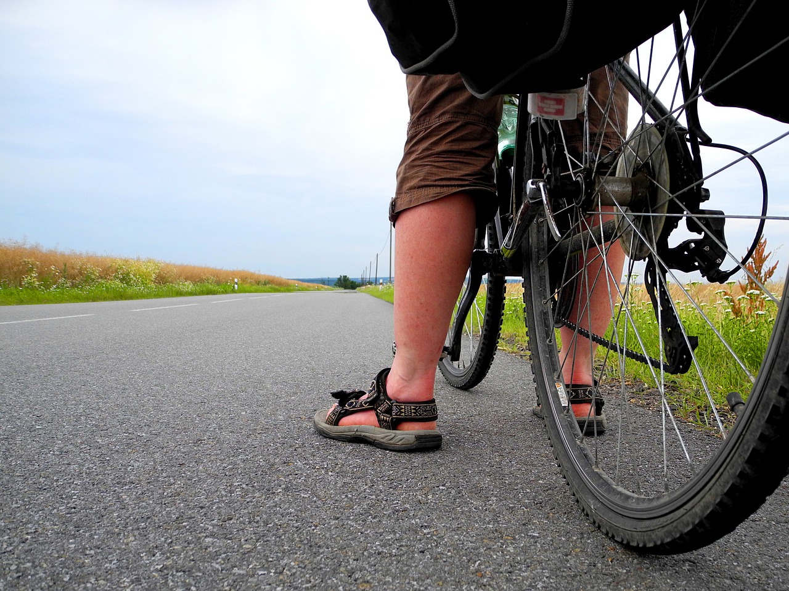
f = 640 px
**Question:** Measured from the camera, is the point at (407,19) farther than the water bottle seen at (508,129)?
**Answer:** No

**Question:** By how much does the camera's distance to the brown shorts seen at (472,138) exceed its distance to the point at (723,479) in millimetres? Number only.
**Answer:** 407

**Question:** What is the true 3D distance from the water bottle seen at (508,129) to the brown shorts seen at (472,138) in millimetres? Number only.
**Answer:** 208

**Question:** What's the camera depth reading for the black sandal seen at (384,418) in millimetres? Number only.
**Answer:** 1091

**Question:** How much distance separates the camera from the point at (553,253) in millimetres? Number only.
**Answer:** 1033

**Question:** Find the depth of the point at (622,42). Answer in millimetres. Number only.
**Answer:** 675

